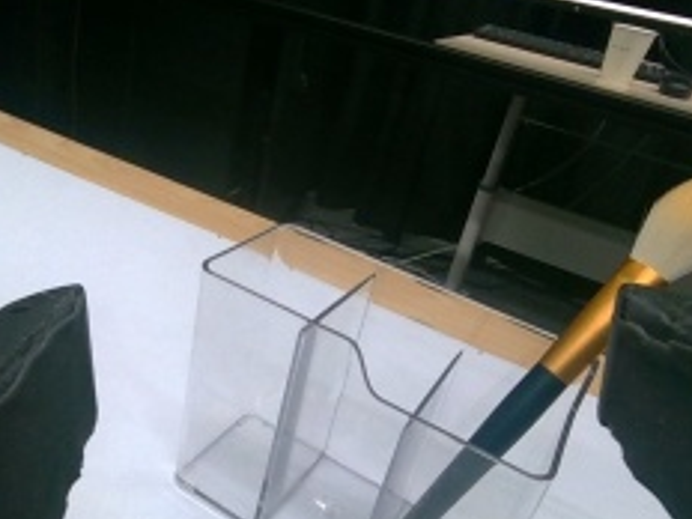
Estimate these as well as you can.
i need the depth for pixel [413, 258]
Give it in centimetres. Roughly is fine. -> The camera is 215 cm from pixel [413, 258].
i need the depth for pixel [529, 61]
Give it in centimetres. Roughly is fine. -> The camera is 132 cm from pixel [529, 61].
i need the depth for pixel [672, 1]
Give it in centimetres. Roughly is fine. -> The camera is 148 cm from pixel [672, 1].
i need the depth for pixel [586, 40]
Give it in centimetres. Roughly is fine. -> The camera is 168 cm from pixel [586, 40].
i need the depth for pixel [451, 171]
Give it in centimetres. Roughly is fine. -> The camera is 213 cm from pixel [451, 171].
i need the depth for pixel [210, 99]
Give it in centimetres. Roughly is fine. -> The camera is 159 cm from pixel [210, 99].
